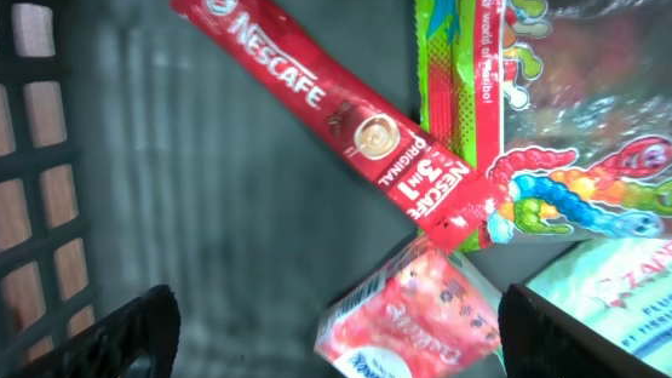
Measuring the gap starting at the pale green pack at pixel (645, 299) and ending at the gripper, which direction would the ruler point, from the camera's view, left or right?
left
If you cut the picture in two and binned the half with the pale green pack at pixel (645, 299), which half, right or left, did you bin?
right
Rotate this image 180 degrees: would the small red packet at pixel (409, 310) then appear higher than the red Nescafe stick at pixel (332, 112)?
yes
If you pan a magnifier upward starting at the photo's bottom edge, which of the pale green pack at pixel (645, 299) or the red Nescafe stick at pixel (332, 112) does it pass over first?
the pale green pack
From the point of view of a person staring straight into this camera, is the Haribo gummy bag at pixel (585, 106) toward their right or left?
left
